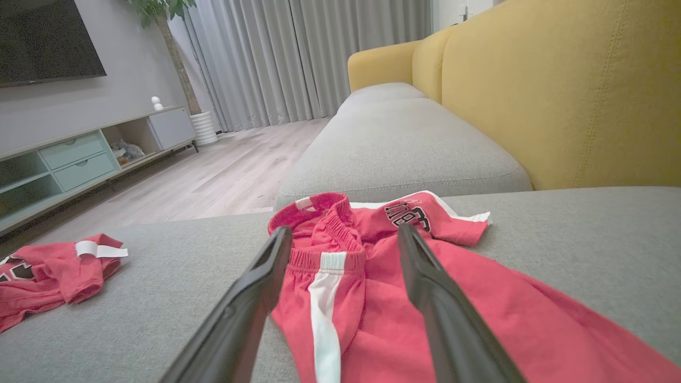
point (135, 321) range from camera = 0.24 metres.
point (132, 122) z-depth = 2.31 metres.
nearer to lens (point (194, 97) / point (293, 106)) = Point (194, 97).
